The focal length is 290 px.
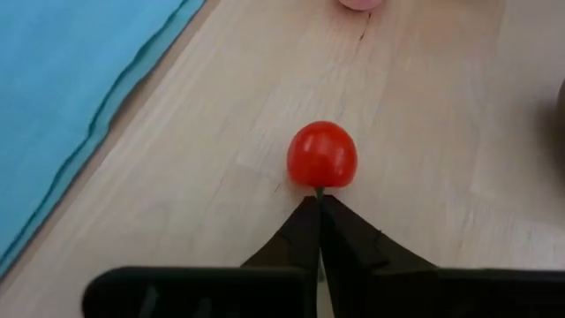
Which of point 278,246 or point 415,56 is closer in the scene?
point 278,246

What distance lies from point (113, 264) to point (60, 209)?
0.025 metres

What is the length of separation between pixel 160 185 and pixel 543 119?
0.146 meters

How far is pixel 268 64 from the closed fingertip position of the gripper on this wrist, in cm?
5.9

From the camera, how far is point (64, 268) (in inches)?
3.36

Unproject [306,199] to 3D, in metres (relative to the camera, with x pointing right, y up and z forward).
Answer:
(0.007, -0.013, 0.099)

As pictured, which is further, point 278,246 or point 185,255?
point 185,255

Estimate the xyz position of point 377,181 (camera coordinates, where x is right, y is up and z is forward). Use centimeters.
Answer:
(3.2, -0.7, 9.9)

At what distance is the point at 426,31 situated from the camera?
12.1 cm

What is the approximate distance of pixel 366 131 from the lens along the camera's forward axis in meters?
0.105

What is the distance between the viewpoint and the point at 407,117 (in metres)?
0.108

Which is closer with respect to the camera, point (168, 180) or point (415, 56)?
point (168, 180)

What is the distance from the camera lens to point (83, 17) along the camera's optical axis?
0.108m

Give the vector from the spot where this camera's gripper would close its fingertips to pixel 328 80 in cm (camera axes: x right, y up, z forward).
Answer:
(0.7, 5.0, 0.1)

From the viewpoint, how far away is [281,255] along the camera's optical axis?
6.4cm

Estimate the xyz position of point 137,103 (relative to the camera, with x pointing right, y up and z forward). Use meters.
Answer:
(-0.053, 0.021, 0.103)

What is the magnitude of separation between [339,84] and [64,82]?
0.099 meters

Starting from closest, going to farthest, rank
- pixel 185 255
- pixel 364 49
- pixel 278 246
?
pixel 278 246 < pixel 185 255 < pixel 364 49

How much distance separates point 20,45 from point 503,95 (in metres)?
0.185

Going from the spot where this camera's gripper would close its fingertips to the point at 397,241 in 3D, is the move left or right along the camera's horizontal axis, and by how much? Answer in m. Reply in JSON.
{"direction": "right", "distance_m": 0.027}

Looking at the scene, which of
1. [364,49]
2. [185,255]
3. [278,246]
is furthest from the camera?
[364,49]

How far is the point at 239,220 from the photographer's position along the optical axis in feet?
0.304

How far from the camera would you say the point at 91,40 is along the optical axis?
0.106m

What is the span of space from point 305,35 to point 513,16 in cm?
9.5

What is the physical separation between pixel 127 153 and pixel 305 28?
0.083 meters

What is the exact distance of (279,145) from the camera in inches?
3.99
